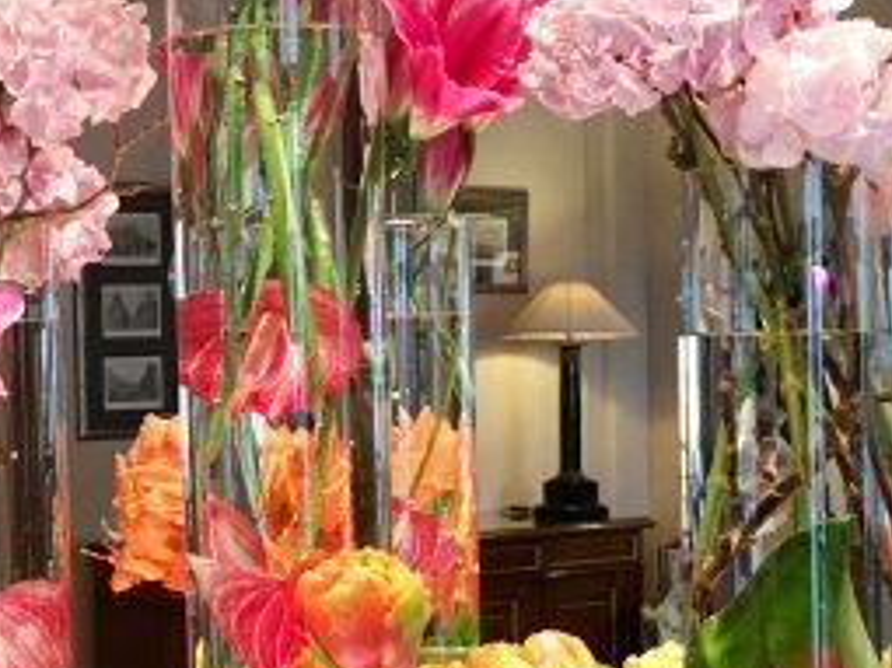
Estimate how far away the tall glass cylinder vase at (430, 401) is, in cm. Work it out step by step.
Edges: (422, 212), (433, 641)
True size ≈ 21.1 cm
Size in pixels = √((433 − 422)² + (641 − 212)²) = 429 px
Focal length ≈ 1940 px
Depth = focal length × true size / size in pixels = 1940 × 21.1 / 429 = 95.4 cm
